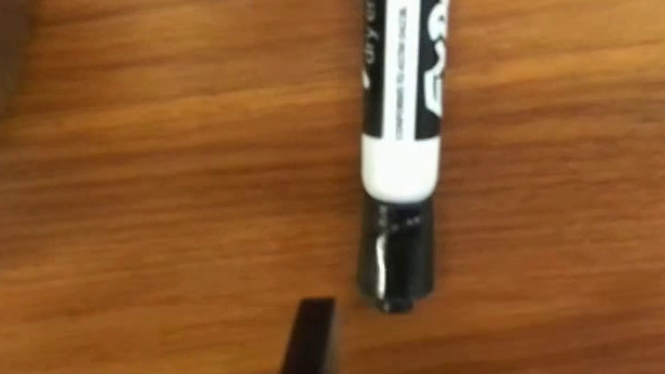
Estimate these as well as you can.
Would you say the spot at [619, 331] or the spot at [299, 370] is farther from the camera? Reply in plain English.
Between the spot at [299, 370] and the spot at [619, 331], the one that lies farther from the camera is the spot at [619, 331].
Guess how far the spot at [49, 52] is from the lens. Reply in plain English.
The spot at [49, 52] has a depth from the camera of 19.5 cm.
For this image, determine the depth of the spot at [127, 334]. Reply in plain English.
The depth at the spot at [127, 334] is 21.5 cm.
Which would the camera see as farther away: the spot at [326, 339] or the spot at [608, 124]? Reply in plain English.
Checking the spot at [326, 339] against the spot at [608, 124], the farther from the camera turns out to be the spot at [608, 124].
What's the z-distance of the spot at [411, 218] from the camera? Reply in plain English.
From the viewpoint of this photo, the spot at [411, 218] is 18.6 cm away.
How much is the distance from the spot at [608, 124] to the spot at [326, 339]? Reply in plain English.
The distance of the spot at [608, 124] from the spot at [326, 339] is about 9.6 cm.
